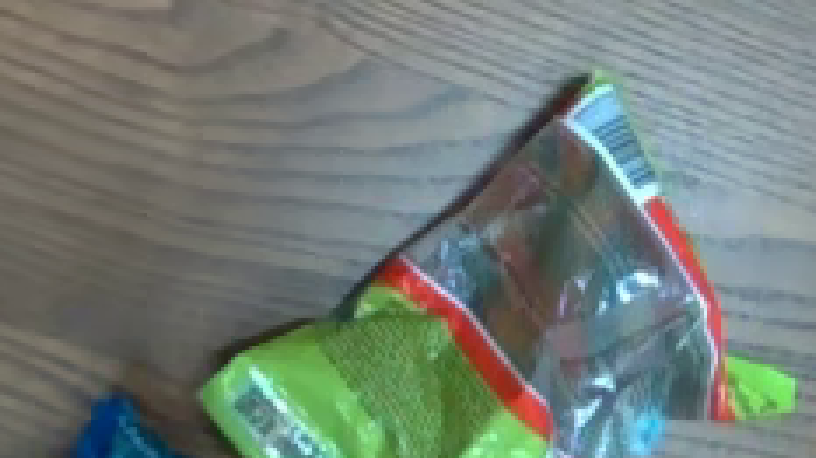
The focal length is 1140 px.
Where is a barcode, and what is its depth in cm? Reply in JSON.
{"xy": [600, 124], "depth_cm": 35.6}
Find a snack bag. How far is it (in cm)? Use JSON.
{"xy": [453, 417], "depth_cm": 34.6}
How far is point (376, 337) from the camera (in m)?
0.352
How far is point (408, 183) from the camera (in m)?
0.380
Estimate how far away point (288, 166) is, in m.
0.378
